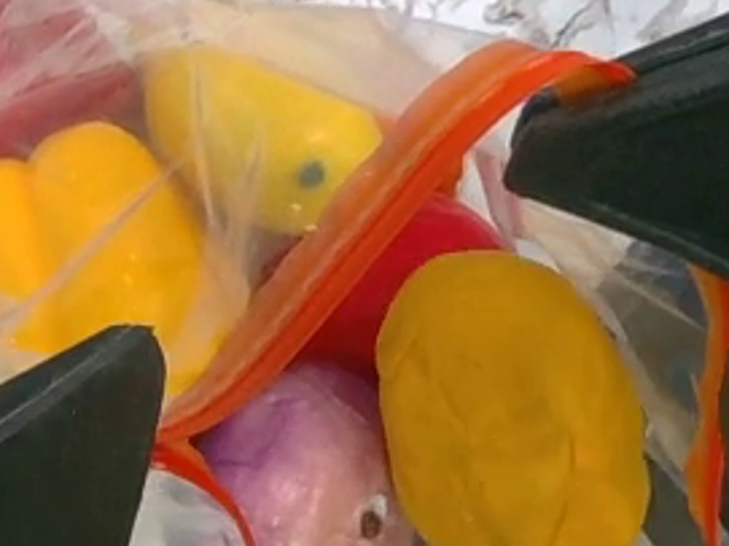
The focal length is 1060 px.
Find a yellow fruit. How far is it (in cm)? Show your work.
Location: (507, 391)
Opposite edges: (388, 447), (641, 409)
Size in the image = √((641 - 388)² + (447 - 409)²) = 256 px
Actual size ≈ 6.1 cm
Depth = focal length · actual size / size in the image = 1060 · 6.1 / 256 = 25.3 cm
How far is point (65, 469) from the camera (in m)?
0.118
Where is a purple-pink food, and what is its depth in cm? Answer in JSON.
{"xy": [297, 458], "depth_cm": 25.3}
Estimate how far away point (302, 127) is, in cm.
26.8
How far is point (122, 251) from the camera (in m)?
0.259
